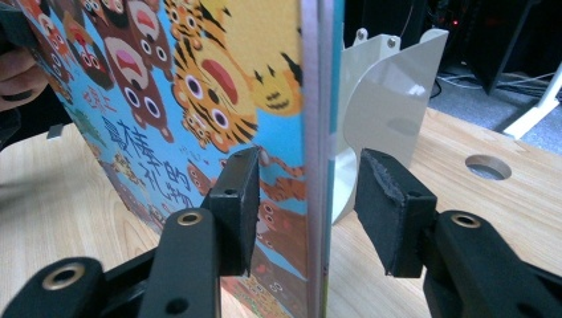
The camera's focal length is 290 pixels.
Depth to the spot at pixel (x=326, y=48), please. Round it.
8 centimetres
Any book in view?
yes
